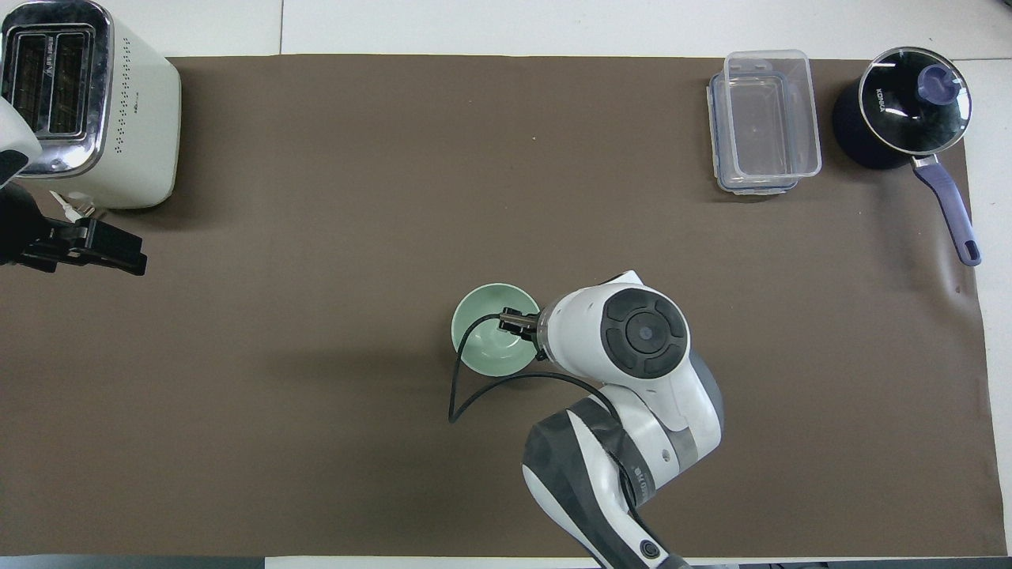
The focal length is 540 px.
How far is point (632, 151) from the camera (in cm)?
88.4
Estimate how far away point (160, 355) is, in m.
0.84
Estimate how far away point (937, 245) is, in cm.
85.8
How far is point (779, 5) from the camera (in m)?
0.92
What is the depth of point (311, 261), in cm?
86.6
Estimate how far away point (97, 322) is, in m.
0.85
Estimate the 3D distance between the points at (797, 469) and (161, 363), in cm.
99.1
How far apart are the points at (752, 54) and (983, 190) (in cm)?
43.0
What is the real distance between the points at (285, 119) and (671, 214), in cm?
64.8
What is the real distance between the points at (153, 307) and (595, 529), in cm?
77.8
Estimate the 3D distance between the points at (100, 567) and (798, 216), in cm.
199.5
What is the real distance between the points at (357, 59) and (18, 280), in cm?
64.6
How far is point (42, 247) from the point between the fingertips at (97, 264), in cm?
9.7
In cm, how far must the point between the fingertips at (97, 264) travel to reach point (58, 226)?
10.6
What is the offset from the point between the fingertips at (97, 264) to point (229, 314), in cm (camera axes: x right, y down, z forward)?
-2.5, 6.8, 30.7
